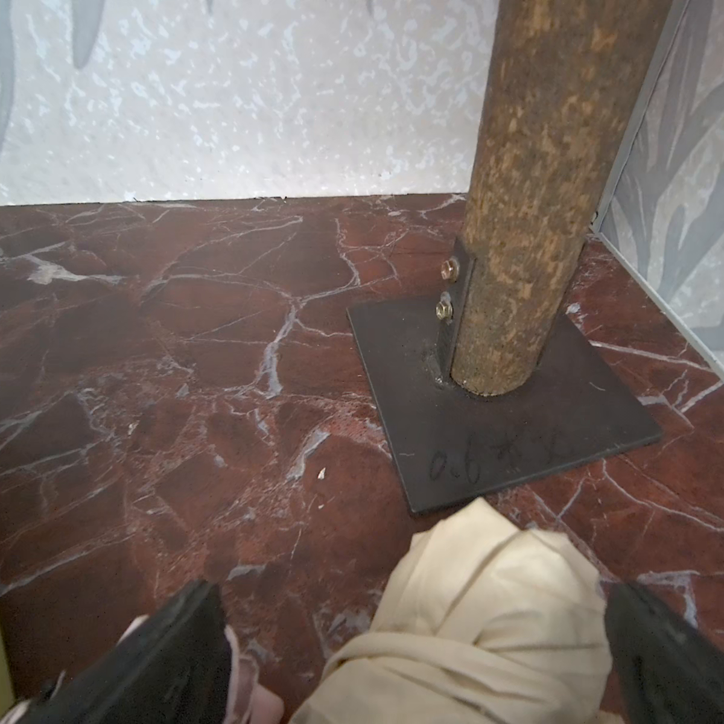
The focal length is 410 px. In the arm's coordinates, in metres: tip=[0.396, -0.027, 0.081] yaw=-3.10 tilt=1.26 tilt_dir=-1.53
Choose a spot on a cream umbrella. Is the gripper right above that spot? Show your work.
Cream umbrella: pixel (480, 627)
Going straight down, the gripper lands at: (413, 626)
Gap right in the picture ~ 0.017 m
Gap up in the picture ~ -0.001 m
Picture right, in the arm's axes = (cos(yaw), sin(yaw)) = (cos(-3.10), sin(-3.10)) = (-0.999, -0.042)
Picture up, in the arm's axes = (-sin(yaw), cos(yaw)) = (0.042, -0.999)
Move = gap right * picture right + gap up * picture up = 0.017 * (-0.999, -0.042) + (-0.001) * (0.042, -0.999) = (-0.017, 0.000) m
Goal = tip + move = (0.396, -0.027) + (-0.017, 0.000) = (0.379, -0.027) m
Length of the move = sqrt((-0.017)**2 + 0.000**2) = 0.017 m
Lined up (within 0.02 m)? 0.017 < 0.02, so yes
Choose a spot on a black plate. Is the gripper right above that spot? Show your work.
Black plate: pixel (505, 426)
Going straight down, the gripper lands at: (413, 626)
Gap right in the picture ~ 0.049 m
Gap up in the picture ~ 0.103 m
Picture right, in the arm's axes = (cos(yaw), sin(yaw)) = (cos(-3.10), sin(-3.10)) = (-0.999, -0.042)
Picture up, in the arm's axes = (-sin(yaw), cos(yaw)) = (0.042, -0.999)
Move = gap right * picture right + gap up * picture up = 0.049 * (-0.999, -0.042) + 0.103 * (0.042, -0.999) = (-0.045, -0.105) m
Goal = tip + move = (0.396, -0.027) + (-0.045, -0.105) = (0.351, -0.132) m
Length of the move = sqrt((-0.045)**2 + (-0.105)**2) = 0.114 m
Lined up (within 0.02 m)? 0.114 >= 0.02, so no
